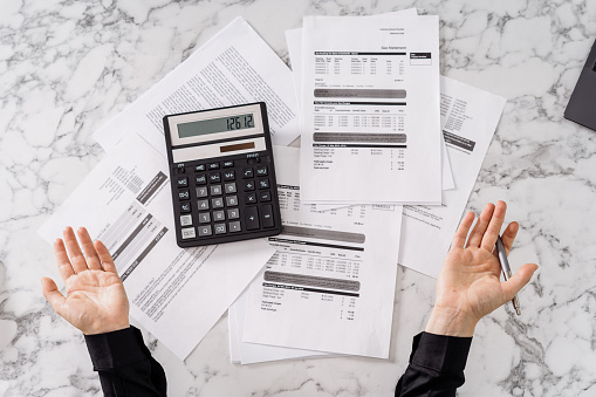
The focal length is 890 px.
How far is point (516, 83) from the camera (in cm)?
139.7
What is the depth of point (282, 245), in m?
1.37
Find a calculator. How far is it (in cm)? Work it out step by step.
Location: (221, 175)
Edge pixels: (217, 109), (227, 241)
Size in the image = √((227 - 217)² + (241 - 109)²) = 132 px
Physical size ≈ 20.0 cm
Depth = focal length · physical size / size in the image = 890 · 20.0 / 132 = 134.8 cm
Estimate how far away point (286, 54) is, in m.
1.41
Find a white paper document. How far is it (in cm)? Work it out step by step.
Location: (153, 246)
Edge pixels: (93, 171), (217, 319)
Size in the image = √((217 - 93)² + (319 - 171)²) = 193 px
Physical size ≈ 29.4 cm
Depth = focal length · physical size / size in the image = 890 · 29.4 / 193 = 135.6 cm
